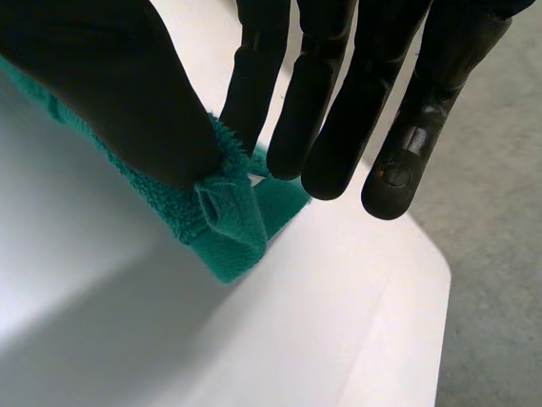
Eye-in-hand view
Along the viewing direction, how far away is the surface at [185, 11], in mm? 633
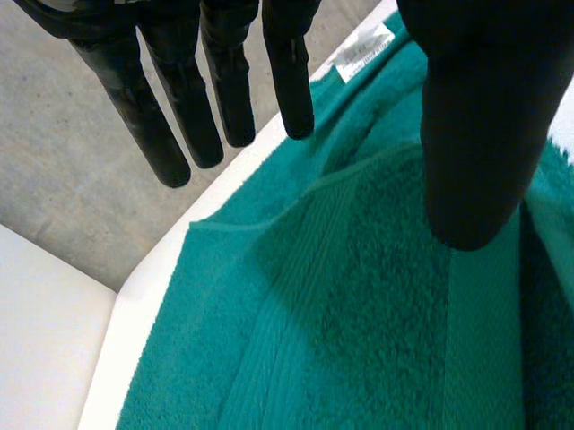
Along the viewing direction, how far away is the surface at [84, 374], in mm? 375
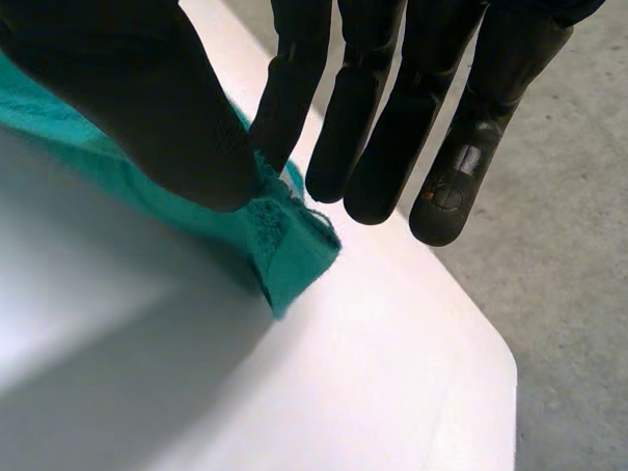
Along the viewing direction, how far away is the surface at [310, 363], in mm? 345
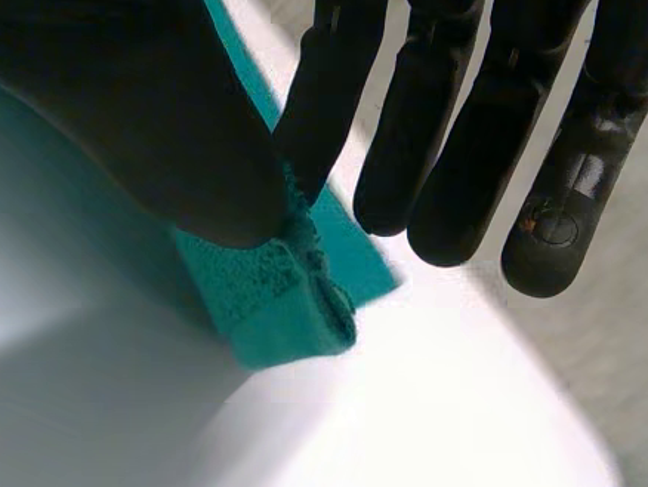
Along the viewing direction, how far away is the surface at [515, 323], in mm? 647
